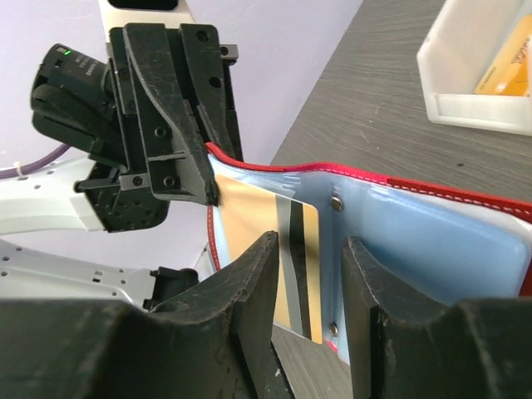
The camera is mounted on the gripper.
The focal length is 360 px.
- Hey, is the tan card at pixel (x=256, y=211) more than 5 centimetres away from the gripper's fingertips if you measure in a straight line?
= No.
- Is the white bin at pixel (x=474, y=24) farther from or closer to the camera than the tan card at pixel (x=256, y=211)? State which.
= farther
- which way does the white bin at pixel (x=474, y=24) need to move to get to the tan card at pixel (x=256, y=211)? left or right?
= left
- The tan card at pixel (x=256, y=211) stays where it is. Does the white bin at pixel (x=474, y=24) need to move up or down in the image to get there?
= down
